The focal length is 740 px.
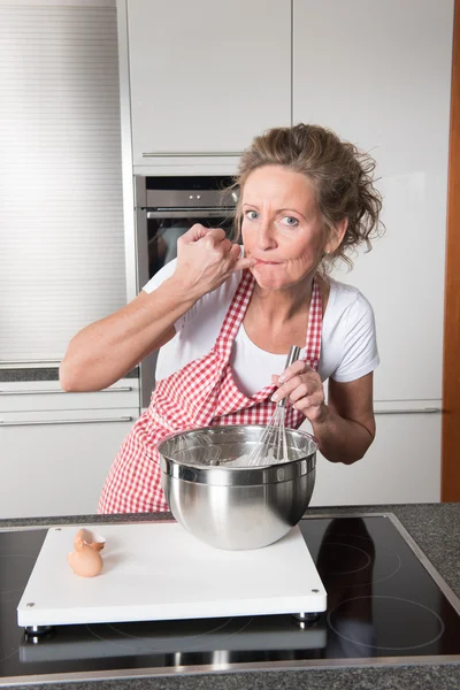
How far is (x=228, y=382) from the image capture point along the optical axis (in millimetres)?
1333

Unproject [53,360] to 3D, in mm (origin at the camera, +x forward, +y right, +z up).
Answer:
(2529, -605, -53)

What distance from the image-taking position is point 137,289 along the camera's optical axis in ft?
8.04

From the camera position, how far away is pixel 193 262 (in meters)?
1.21

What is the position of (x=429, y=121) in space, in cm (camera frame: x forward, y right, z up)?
(246, 66, 74)

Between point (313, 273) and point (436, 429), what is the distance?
4.53 ft

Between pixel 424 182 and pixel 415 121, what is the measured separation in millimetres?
202

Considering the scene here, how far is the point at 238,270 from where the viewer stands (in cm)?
130

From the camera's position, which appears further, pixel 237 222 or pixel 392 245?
pixel 392 245

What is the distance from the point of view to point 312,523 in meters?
1.14

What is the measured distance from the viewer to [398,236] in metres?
2.49

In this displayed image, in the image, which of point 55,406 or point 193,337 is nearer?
point 193,337

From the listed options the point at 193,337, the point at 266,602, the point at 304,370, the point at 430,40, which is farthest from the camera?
the point at 430,40

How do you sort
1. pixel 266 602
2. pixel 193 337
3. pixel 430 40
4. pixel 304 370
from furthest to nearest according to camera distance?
pixel 430 40, pixel 193 337, pixel 304 370, pixel 266 602

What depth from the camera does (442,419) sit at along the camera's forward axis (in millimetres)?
2551

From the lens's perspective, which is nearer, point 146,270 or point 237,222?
point 237,222

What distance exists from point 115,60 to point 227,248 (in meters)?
1.48

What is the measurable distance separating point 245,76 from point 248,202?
50.4 inches

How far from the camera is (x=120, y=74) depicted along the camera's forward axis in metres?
2.37

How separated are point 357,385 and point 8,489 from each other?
148 cm

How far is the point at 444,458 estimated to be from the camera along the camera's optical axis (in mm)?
2574

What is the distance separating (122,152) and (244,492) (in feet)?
5.78

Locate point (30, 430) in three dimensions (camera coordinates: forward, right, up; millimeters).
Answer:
(2461, -665, -286)
